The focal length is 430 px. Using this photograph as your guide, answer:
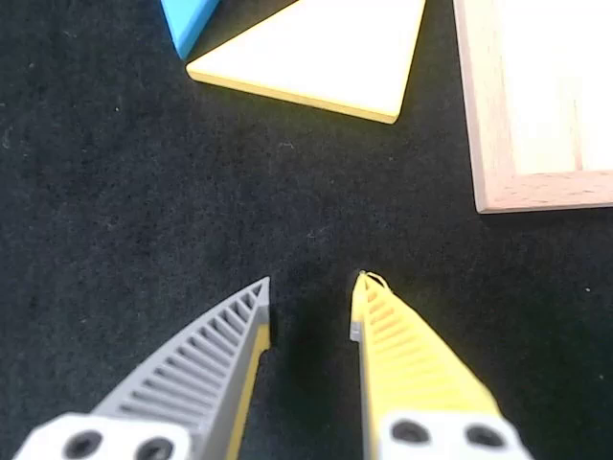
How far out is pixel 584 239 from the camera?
13.5 cm

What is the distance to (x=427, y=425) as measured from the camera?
0.072 meters

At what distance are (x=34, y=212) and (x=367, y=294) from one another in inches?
4.21

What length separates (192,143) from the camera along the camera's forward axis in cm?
14.1

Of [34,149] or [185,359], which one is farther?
[34,149]

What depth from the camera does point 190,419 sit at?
0.078 meters

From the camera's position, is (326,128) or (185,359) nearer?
(185,359)

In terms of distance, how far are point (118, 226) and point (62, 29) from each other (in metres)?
0.071

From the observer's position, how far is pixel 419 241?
0.446 ft

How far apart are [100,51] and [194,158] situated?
4.9 cm

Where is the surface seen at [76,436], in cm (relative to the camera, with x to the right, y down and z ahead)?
(-3.5, 3.4, 7.0)

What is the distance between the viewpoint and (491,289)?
134 mm

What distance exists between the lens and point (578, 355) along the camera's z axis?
13.1cm

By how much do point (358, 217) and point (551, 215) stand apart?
0.060 meters

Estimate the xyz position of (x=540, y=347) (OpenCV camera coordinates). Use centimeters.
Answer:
(7.3, 3.7, 13.1)

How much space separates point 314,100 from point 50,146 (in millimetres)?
87

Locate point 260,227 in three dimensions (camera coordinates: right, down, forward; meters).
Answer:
(-0.011, 0.001, 0.137)

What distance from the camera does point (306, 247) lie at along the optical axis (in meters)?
0.136

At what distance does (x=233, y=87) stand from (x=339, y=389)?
0.101 m

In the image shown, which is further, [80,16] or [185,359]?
[80,16]

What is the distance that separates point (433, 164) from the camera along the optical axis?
13.9cm
